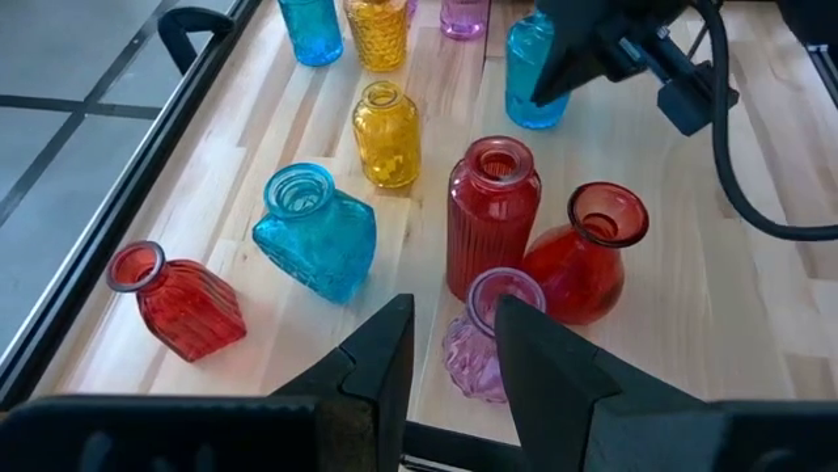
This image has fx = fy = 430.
Splitting the image with a vertical line between the yellow vase @ column 385, row 116 and the red vase @ column 571, row 260, is the red vase @ column 571, row 260 in the right or left part? Answer: Right
Would a robot that believes the yellow vase @ column 385, row 116 is further left than the red vase @ column 571, row 260 in this view be mistaken? Answer: No
If a photographer sorted just the yellow vase @ column 385, row 116 and the pink vase @ column 469, row 346 into near and far layers, would the pink vase @ column 469, row 346 go in the background or the foreground? Answer: The foreground
